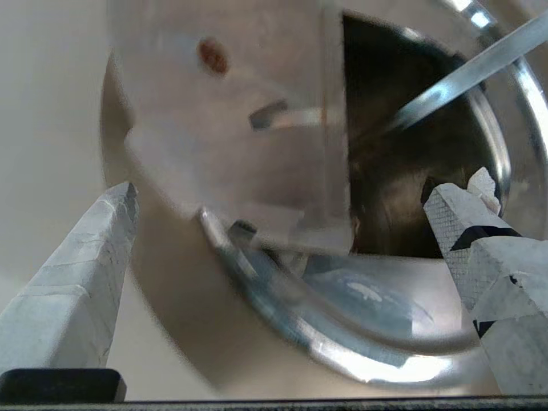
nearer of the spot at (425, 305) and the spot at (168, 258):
the spot at (168, 258)
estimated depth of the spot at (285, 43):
17.8 centimetres
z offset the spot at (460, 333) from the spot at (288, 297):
2.6 centimetres
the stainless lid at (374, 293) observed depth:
17.6 centimetres
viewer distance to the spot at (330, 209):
17.5 centimetres
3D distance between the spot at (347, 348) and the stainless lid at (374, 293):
3.0 centimetres
